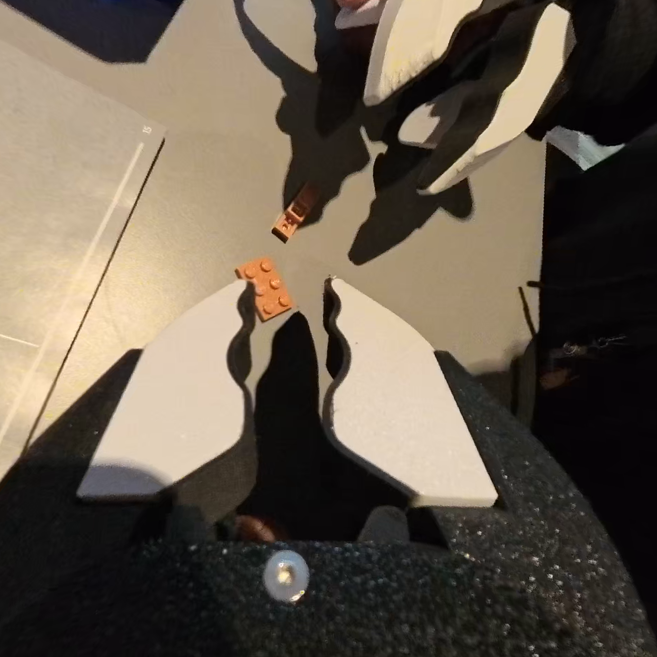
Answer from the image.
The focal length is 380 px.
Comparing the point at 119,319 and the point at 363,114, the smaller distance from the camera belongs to the point at 119,319.
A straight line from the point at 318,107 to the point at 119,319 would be 15.0cm long.
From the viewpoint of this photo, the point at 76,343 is 11.5cm away.
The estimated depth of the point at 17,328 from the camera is 10.4cm.
